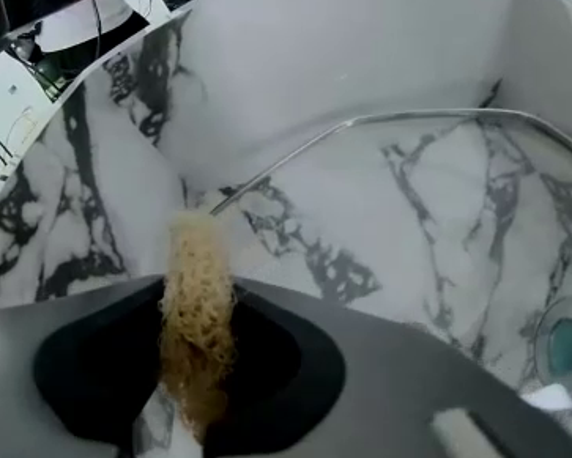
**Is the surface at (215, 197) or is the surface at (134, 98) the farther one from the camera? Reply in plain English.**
Of the surface at (215, 197) and the surface at (134, 98), the one with the larger depth is the surface at (215, 197).

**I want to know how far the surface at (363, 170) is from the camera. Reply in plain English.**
The range from the camera to the surface at (363, 170) is 215 mm.

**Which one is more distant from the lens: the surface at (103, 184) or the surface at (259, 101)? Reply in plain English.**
Of the surface at (103, 184) and the surface at (259, 101), the one farther from the camera is the surface at (259, 101).

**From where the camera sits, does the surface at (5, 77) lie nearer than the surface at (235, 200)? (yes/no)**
No.

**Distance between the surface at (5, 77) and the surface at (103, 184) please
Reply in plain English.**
Straight-line distance, the surface at (5, 77) to the surface at (103, 184): 3505 mm.

